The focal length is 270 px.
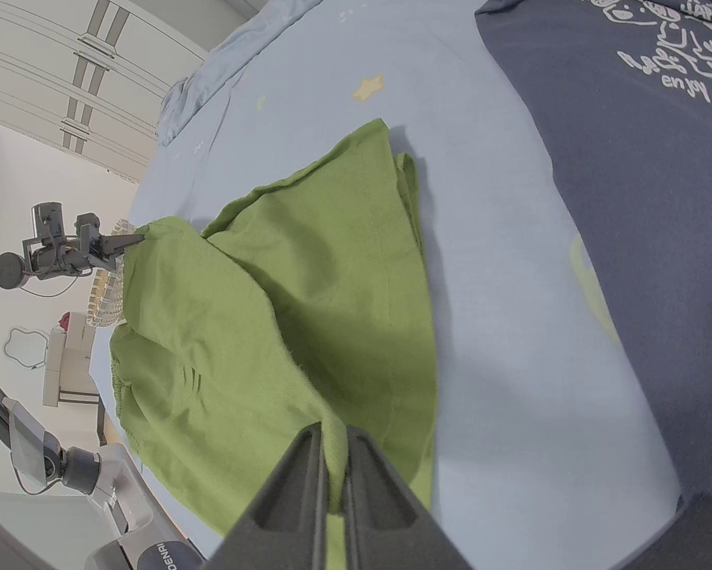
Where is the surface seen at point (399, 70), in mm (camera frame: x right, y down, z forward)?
(41, -183, 191)

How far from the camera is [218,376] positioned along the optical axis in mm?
177

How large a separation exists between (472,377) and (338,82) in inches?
11.17

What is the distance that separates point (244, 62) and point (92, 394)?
150.64 inches

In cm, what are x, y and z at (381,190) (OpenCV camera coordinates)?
(1.5, -5.4, 14.9)

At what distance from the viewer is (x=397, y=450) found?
10.7 cm

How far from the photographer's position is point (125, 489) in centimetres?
27.1

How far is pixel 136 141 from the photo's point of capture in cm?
134.7

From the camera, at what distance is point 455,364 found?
11.2cm

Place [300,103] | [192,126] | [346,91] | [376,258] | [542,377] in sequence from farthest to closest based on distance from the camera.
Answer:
1. [192,126]
2. [300,103]
3. [346,91]
4. [376,258]
5. [542,377]

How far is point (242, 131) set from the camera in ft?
1.10

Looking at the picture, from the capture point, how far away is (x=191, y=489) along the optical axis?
16.6 centimetres

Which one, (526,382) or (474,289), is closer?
(526,382)

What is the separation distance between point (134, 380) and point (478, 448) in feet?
1.27

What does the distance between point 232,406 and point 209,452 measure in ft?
0.15

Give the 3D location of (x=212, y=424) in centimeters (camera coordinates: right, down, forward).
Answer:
(-11.6, 11.4, 18.2)

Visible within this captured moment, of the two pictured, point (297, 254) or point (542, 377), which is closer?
point (542, 377)

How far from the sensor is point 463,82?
15.1cm

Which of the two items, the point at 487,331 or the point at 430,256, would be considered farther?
the point at 430,256

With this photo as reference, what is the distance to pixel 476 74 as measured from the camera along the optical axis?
5.81 inches

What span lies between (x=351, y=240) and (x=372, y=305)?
0.135 ft

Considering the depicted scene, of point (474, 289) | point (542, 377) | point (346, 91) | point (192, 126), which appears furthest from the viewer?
point (192, 126)

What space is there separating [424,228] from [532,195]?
57mm
